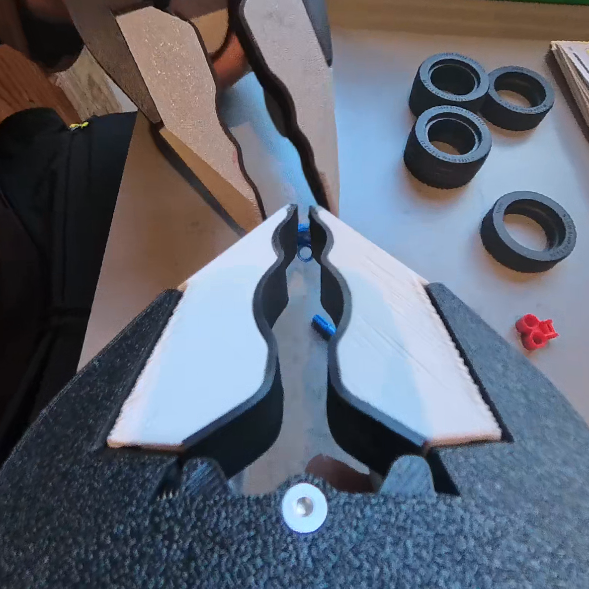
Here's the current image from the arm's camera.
<question>Depth reading at the surface at (31, 381)?
a. 0.264 m b. 0.136 m c. 0.070 m d. 0.036 m</question>
<answer>a. 0.264 m</answer>
<question>How far does the camera sit from the surface at (393, 447)?
a. 0.069 m b. 0.037 m c. 0.019 m d. 0.010 m</question>
<answer>a. 0.069 m</answer>
<question>What's the depth to the surface at (86, 60)?
a. 0.828 m b. 1.681 m</question>
<answer>a. 0.828 m</answer>
<question>Can you tell how far the surface at (498, 372) is from the camera?
a. 0.163 m b. 0.076 m</question>
<answer>b. 0.076 m</answer>
<question>Between the surface at (413, 453) and the surface at (218, 295), what's closest to the camera?
a. the surface at (218, 295) b. the surface at (413, 453)</question>
<answer>b. the surface at (413, 453)</answer>
<question>quick q: the surface at (392, 366) under 0.047 m from the cam?
a. No b. Yes</question>
<answer>a. No</answer>
<question>Distance, the surface at (218, 295) to the surface at (413, 453)?
a. 0.027 m b. 0.197 m c. 0.102 m d. 0.053 m</question>
<answer>d. 0.053 m</answer>
<question>Work out how far the surface at (498, 372) is from the surface at (393, 447).
a. 0.026 m b. 0.015 m</question>
<answer>a. 0.026 m</answer>
